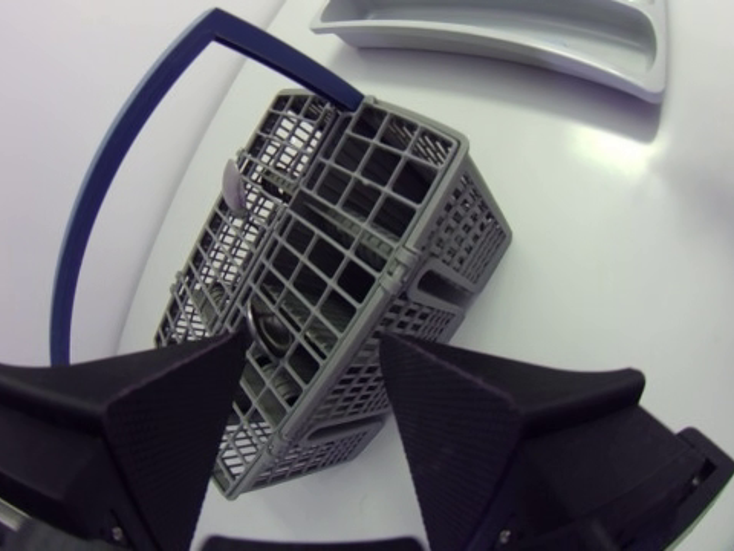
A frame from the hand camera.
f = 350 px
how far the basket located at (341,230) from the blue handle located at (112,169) approx. 10.1 cm
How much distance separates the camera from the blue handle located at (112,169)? approx. 9.8 cm
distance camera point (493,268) approx. 22.3 cm
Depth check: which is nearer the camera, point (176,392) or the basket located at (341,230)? point (176,392)
